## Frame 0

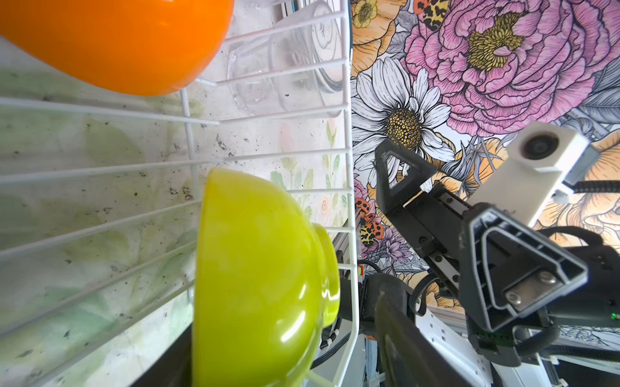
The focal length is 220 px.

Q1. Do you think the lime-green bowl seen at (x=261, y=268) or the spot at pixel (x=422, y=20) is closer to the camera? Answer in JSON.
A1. {"value": "lime-green bowl seen at (x=261, y=268)"}

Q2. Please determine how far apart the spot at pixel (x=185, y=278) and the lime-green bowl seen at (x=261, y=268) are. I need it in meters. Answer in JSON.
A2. {"value_m": 0.131}

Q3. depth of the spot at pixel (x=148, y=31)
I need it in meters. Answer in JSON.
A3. {"value_m": 0.087}

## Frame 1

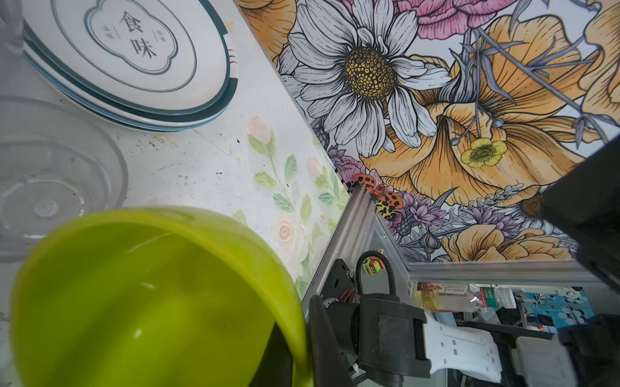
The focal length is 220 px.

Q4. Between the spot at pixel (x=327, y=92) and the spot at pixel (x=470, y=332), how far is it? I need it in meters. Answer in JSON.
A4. {"value_m": 0.446}

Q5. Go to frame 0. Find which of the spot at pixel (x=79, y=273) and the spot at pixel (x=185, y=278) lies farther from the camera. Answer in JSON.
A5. {"value": "spot at pixel (x=185, y=278)"}

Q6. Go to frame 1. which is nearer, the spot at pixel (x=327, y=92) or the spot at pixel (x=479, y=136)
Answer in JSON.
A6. {"value": "spot at pixel (x=479, y=136)"}

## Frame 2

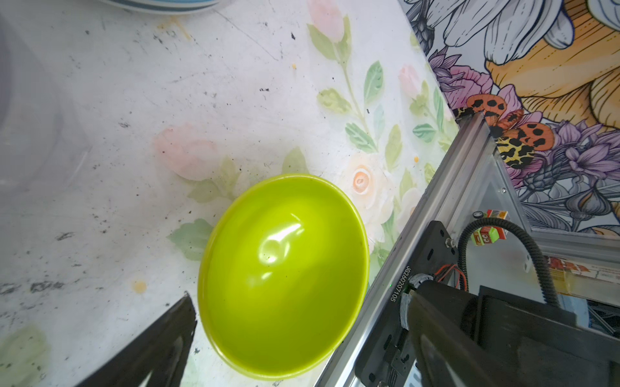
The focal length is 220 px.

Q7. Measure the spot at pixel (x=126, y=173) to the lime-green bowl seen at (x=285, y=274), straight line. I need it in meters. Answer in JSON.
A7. {"value_m": 0.128}

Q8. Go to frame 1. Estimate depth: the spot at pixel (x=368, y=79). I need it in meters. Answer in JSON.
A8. {"value_m": 0.429}

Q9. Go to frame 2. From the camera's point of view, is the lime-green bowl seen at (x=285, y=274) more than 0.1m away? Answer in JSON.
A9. {"value": true}

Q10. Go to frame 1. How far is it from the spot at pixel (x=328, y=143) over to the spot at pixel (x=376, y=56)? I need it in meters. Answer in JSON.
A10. {"value_m": 0.204}

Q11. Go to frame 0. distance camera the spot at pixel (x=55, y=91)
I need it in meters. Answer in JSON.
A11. {"value_m": 0.105}

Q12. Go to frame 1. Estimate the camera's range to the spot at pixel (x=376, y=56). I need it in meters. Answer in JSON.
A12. {"value_m": 0.401}

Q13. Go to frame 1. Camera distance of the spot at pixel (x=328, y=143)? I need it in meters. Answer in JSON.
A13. {"value_m": 0.547}

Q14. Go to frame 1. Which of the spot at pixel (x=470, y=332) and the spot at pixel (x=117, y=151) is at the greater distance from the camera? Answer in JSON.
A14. {"value": "spot at pixel (x=470, y=332)"}

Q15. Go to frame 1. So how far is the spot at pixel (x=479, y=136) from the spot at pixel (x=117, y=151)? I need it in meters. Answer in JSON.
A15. {"value_m": 0.541}

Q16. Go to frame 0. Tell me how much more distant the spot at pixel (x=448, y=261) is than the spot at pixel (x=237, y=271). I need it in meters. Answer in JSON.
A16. {"value_m": 0.125}

